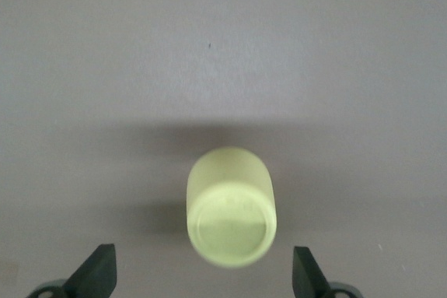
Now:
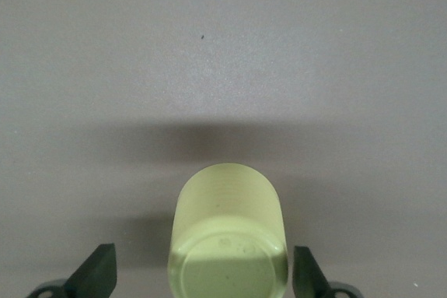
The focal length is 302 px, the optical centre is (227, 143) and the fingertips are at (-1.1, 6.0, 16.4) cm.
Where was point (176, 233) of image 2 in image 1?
[189, 202]
